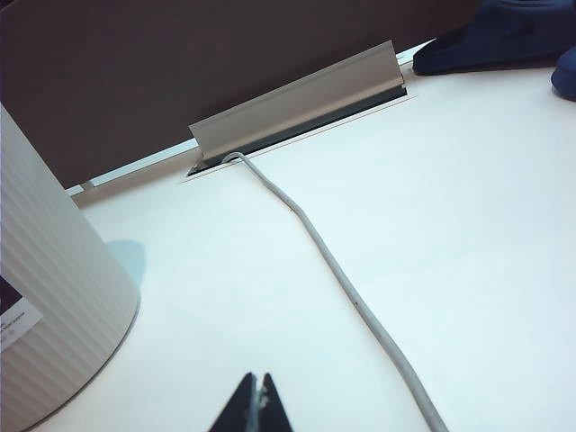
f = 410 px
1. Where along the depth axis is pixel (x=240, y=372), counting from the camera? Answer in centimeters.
28.3 cm
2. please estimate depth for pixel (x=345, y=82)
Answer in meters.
0.659 m
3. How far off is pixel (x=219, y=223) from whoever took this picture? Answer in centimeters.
48.8 cm
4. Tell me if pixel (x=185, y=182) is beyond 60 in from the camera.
nope
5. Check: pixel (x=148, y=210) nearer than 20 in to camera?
nope
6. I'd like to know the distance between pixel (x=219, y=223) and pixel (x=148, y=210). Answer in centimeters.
20.1 cm
